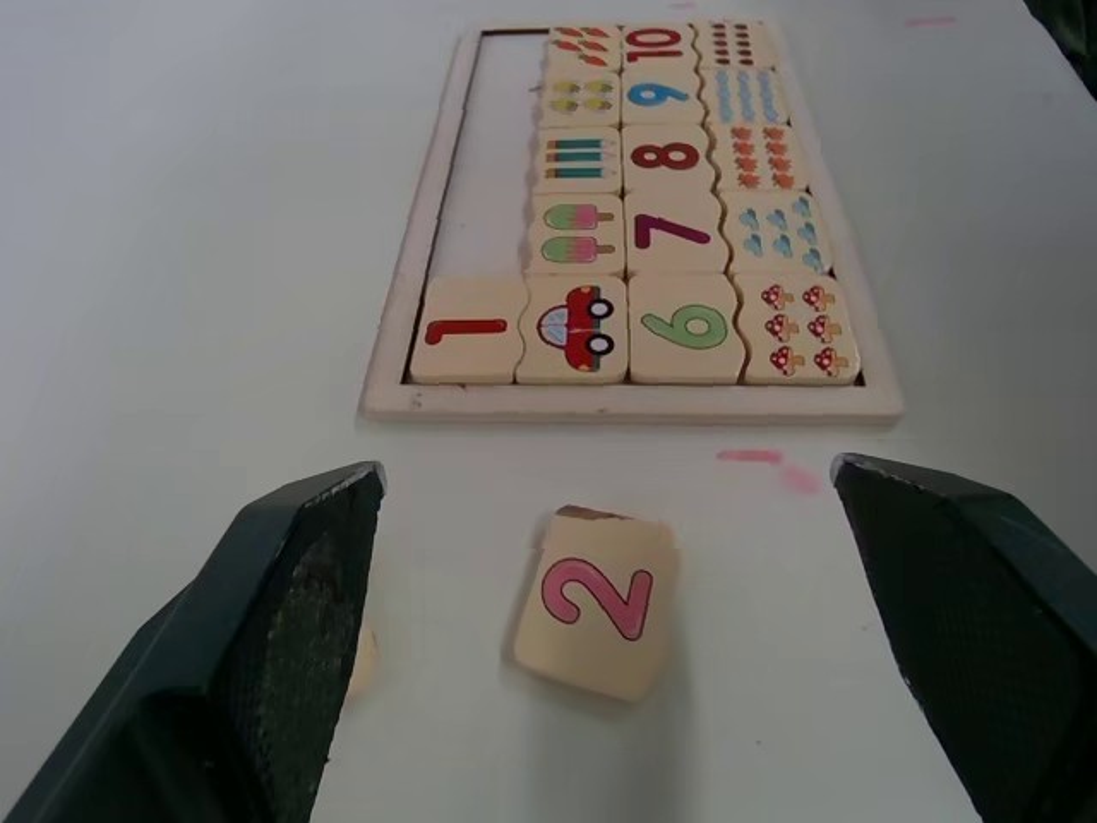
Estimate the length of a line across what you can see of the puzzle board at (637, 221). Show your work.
True size ≈ 12.9 cm
Endpoints: (410, 221), (845, 221)
Size in pixels = 845 - 410 = 435 px
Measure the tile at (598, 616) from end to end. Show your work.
True size ≈ 3.5 cm
Endpoints: (579, 688), (624, 519)
Size in pixels = √((624 - 579)² + (688 - 519)²) = 175 px
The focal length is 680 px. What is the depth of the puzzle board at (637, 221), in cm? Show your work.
Depth = focal length · true size / size in pixels = 680 · 12.9 / 435 = 20.2 cm
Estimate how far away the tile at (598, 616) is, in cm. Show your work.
Depth = focal length · true size / size in pixels = 680 · 3.5 / 175 = 13.6 cm
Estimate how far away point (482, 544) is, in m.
0.143
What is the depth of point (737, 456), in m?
0.154
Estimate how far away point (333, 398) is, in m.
0.168
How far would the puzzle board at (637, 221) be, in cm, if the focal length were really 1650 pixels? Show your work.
Depth = focal length · true size / size in pixels = 1650 · 12.9 / 435 = 48.9 cm
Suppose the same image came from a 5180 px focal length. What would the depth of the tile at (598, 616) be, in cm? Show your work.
Depth = focal length · true size / size in pixels = 5180 · 3.5 / 175 = 103.6 cm
